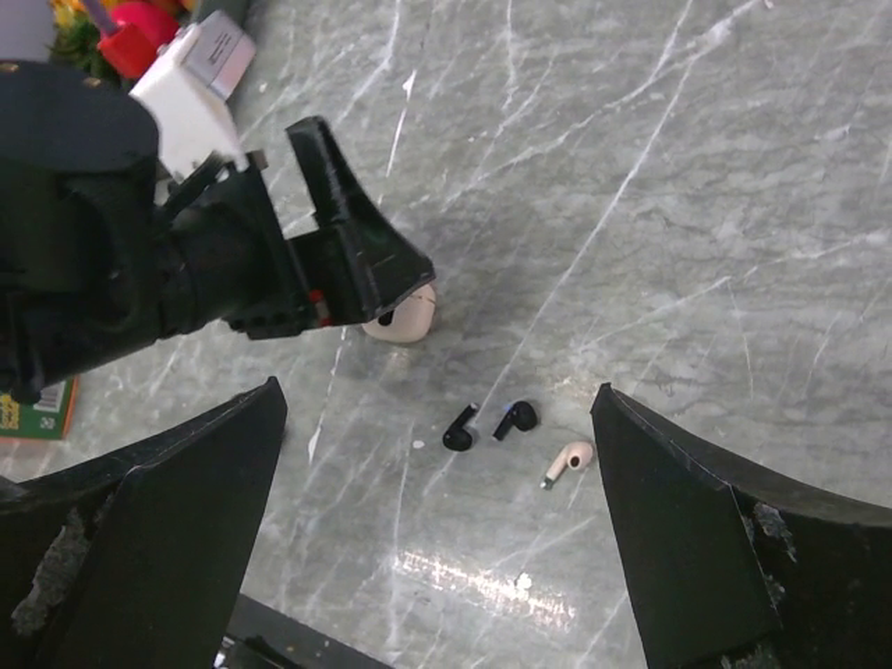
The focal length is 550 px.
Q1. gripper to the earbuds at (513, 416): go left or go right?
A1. right

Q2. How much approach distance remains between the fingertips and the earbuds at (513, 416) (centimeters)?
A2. approx. 9.1 cm

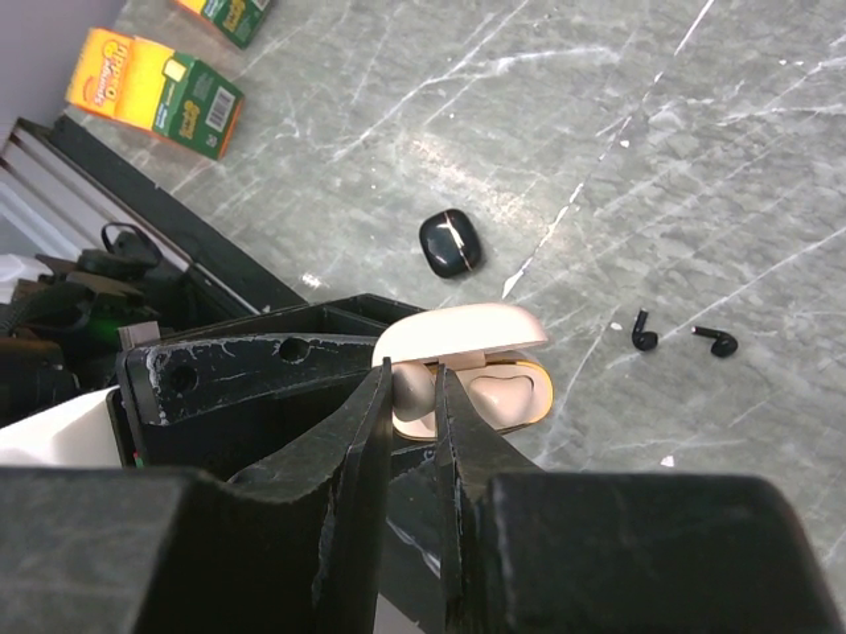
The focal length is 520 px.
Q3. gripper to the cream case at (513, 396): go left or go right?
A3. right

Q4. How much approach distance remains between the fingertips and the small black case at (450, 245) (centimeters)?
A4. approx. 22.4 cm

